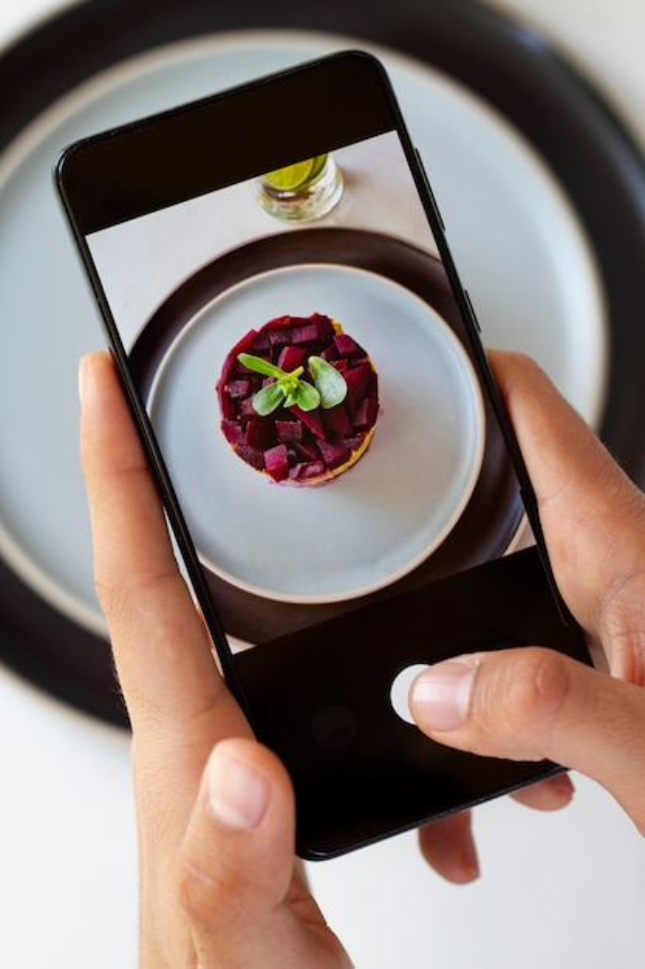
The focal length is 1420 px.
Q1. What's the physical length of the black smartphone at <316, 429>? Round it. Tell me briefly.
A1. 0.16 m or so.

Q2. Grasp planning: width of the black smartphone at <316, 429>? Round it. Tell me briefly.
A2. About 0.07 m across.

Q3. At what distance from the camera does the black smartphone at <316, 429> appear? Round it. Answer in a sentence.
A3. The depth is 0.30 m.

